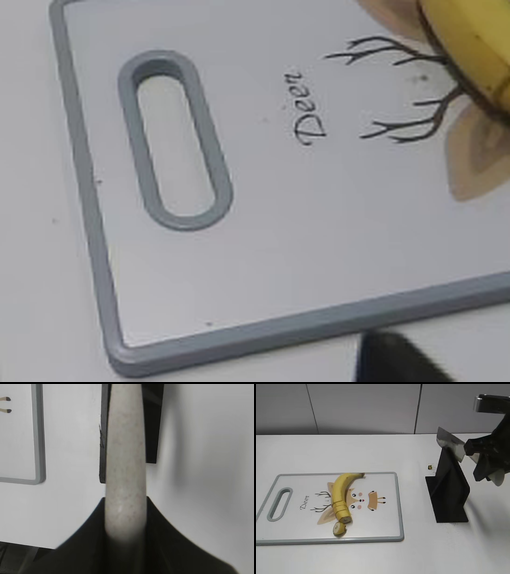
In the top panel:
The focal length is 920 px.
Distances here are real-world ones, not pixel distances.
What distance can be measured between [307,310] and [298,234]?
36 millimetres

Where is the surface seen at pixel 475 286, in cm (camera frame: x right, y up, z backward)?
(8.5, -3.7, -37.4)

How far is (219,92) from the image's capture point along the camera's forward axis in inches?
17.06

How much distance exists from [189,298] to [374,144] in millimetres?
113

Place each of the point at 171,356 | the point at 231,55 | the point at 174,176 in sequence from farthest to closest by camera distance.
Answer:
the point at 231,55, the point at 174,176, the point at 171,356

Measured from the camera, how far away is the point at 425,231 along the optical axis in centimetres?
38.8

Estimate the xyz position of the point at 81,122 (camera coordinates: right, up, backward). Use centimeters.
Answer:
(-8.0, 3.2, -42.0)

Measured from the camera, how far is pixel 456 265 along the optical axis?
380mm

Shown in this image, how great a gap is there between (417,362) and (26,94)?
356mm

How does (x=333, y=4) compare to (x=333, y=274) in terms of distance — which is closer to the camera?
(x=333, y=274)

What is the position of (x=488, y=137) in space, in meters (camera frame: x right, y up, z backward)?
(0.101, 0.024, -0.419)

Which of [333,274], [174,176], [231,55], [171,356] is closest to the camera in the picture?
[171,356]

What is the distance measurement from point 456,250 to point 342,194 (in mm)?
51

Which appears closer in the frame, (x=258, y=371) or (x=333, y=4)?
(x=258, y=371)

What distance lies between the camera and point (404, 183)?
0.403 m

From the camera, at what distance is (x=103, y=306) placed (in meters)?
0.363

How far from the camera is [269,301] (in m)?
0.368

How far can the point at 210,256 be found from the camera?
14.92 inches

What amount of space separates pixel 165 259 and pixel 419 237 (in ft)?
0.341

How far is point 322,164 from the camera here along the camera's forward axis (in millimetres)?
408

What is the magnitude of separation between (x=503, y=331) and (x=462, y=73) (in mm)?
129

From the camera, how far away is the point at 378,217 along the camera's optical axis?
39.2cm
